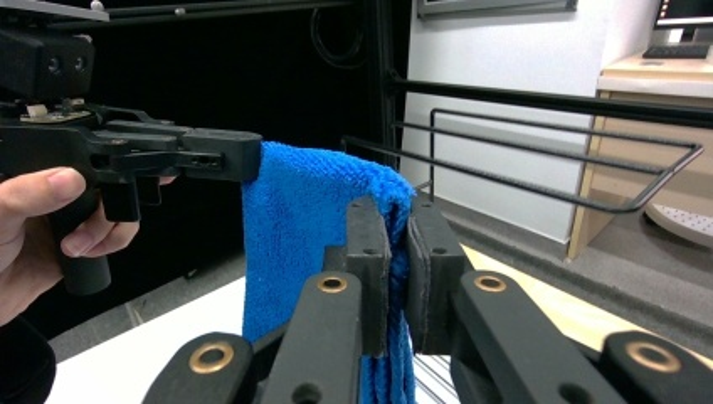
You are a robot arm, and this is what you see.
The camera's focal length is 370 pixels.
How far is the surface at (x=264, y=137) from where the picture was taken in feet? Roughly is fine. Reply in plain English.
=> In this image, the depth of the surface at (x=264, y=137) is roughly 5 feet.
Is it the case that the surface at (x=431, y=372) is closer to the camera than the surface at (x=468, y=226)? Write 1 for yes and 0 for no.
=> 1
I'd like the distance from the camera to the surface at (x=543, y=24). Answer in feet. Roughly is fine. Reply in plain English.
=> The surface at (x=543, y=24) sits 4 feet from the camera.
Say the depth of the surface at (x=404, y=140). Answer in feet. Roughly is fine. Reply in plain English.
=> The z-distance from the camera to the surface at (x=404, y=140) is 6 feet.
Measure the straight-line distance from the surface at (x=543, y=24) to the blue towel seen at (x=303, y=228). Answer in feet. Roughly is fine. Reply in plain English.
=> The real-world distance between the surface at (x=543, y=24) and the blue towel seen at (x=303, y=228) is approximately 4 feet.
For this image, is the camera closer to the surface at (x=224, y=221) or not, when compared with the blue towel seen at (x=303, y=228)? Write 1 for yes and 0 for no.
=> 0
Quick one: depth of the surface at (x=49, y=312) in feet? Roughly is fine. Reply in plain English.
=> The camera sees the surface at (x=49, y=312) at a depth of 4 feet.
So how far is the surface at (x=431, y=372) from the surface at (x=264, y=137) in feet? Roughly is fine. Reply in plain English.
=> The distance separating the surface at (x=431, y=372) and the surface at (x=264, y=137) is roughly 4 feet.
